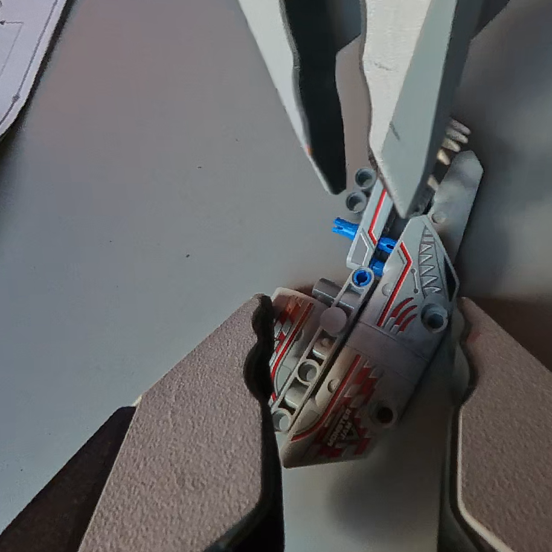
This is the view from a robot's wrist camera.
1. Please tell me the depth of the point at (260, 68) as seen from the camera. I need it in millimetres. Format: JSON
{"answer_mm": 212}
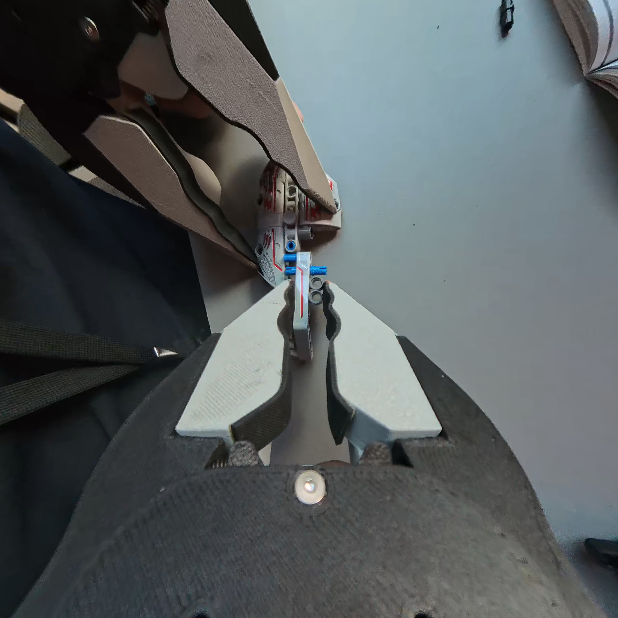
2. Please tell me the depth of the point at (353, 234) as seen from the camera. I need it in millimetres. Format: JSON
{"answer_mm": 160}
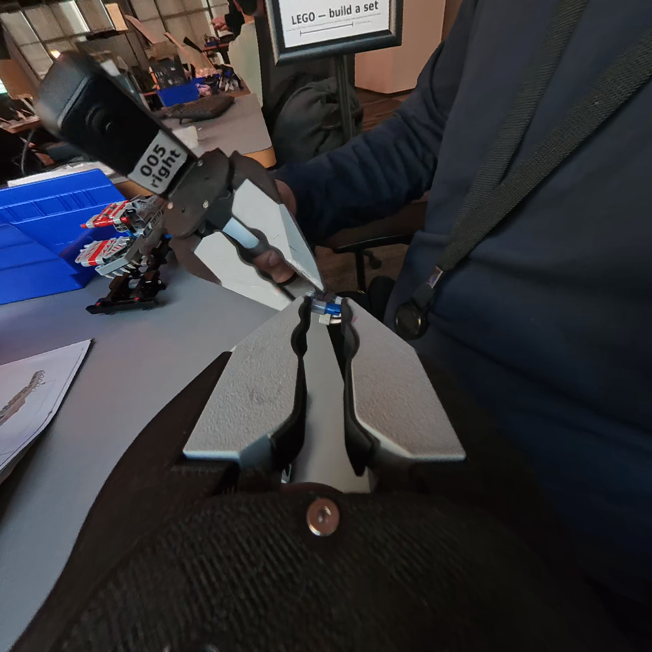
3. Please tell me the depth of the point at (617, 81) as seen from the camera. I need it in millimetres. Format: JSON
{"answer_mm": 105}
